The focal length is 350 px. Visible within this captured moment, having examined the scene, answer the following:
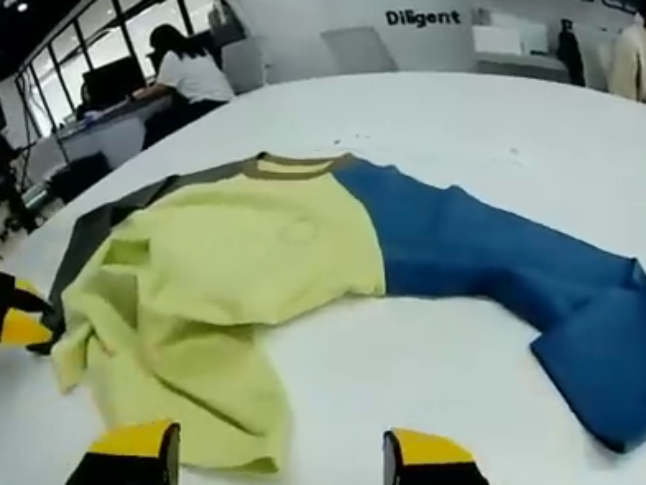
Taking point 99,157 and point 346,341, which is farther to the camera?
point 99,157

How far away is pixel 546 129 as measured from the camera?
41.7 centimetres

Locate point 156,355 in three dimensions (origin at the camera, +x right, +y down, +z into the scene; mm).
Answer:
(-91, 63, 169)

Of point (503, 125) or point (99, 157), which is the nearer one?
point (503, 125)

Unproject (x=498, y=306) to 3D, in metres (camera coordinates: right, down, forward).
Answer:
(0.107, 0.036, 0.188)

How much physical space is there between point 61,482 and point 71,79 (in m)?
5.622

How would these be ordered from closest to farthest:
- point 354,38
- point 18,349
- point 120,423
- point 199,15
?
1. point 120,423
2. point 18,349
3. point 354,38
4. point 199,15

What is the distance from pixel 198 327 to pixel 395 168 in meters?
0.248

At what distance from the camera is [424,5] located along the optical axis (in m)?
1.925

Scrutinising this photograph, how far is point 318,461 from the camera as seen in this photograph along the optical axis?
131 mm

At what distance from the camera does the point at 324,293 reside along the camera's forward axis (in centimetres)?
21.4

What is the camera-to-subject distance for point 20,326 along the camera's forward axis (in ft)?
0.618

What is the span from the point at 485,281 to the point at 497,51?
1862 millimetres

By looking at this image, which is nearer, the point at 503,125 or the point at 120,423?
the point at 120,423

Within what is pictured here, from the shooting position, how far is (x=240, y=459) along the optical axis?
133 mm

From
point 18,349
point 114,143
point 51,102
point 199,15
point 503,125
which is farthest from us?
point 51,102

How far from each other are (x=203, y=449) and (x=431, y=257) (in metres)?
0.174

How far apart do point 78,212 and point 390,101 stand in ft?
1.925

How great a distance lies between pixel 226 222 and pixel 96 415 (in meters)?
0.204

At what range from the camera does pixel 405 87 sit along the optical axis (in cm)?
69.1

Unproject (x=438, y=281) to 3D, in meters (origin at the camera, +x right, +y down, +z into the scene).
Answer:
(0.071, 0.023, 0.203)

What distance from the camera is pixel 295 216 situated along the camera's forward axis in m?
0.301

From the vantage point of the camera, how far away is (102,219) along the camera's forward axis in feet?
1.175
